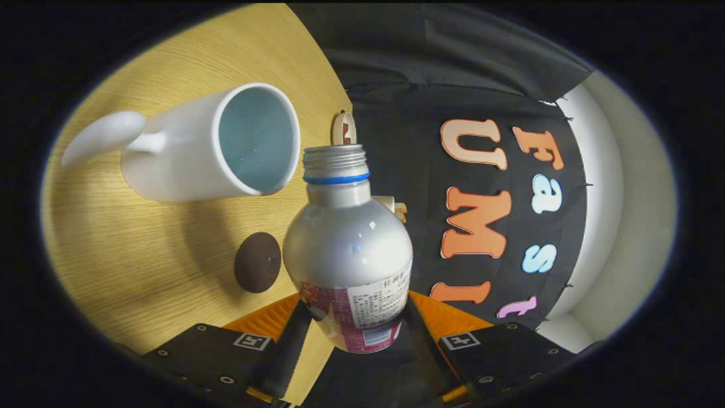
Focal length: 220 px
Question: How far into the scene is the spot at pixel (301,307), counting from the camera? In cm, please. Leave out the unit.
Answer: 12.0

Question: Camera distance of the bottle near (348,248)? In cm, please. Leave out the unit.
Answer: 9.1

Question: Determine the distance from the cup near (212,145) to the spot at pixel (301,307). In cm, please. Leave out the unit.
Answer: 11.8

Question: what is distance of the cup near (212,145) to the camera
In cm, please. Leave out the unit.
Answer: 7.1

